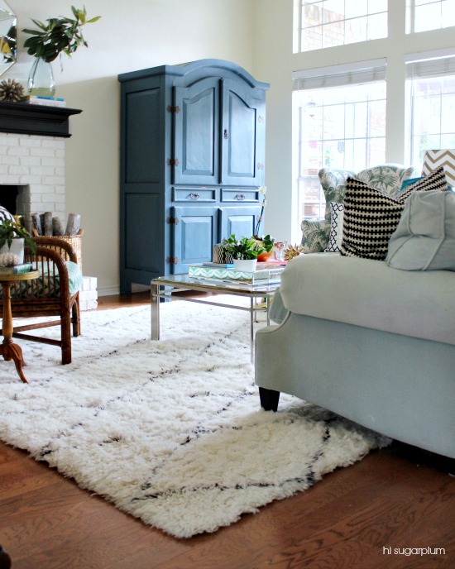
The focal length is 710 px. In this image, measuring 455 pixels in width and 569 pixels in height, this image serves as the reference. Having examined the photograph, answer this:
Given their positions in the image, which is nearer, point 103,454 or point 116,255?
point 103,454

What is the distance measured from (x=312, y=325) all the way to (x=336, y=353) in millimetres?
154

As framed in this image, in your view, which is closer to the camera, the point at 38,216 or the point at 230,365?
the point at 230,365

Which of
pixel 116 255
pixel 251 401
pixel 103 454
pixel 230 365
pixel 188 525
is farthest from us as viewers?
pixel 116 255

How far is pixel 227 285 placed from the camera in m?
3.66

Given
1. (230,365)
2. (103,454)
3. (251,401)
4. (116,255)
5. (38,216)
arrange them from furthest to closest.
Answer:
(116,255) > (38,216) > (230,365) > (251,401) > (103,454)

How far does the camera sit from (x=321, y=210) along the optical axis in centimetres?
680

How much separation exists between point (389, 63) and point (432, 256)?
14.1ft

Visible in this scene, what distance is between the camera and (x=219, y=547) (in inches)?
69.2

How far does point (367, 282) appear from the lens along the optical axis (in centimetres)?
231

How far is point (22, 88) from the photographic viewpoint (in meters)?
5.17

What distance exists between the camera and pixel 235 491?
2.03 m

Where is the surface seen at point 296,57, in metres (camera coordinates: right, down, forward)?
(0.65, -2.15, 6.71)

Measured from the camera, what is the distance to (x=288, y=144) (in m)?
6.87

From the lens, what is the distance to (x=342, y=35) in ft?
21.3

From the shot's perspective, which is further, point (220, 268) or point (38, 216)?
point (38, 216)

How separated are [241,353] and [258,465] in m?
1.56

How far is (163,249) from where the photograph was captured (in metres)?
5.61

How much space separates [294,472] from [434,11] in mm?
4862

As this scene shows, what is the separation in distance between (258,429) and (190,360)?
3.62 feet

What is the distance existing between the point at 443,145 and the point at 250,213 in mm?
1730

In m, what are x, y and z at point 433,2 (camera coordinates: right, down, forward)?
(1.70, -2.32, 5.84)

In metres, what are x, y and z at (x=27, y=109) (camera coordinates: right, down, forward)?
(-1.43, -1.25, 5.07)
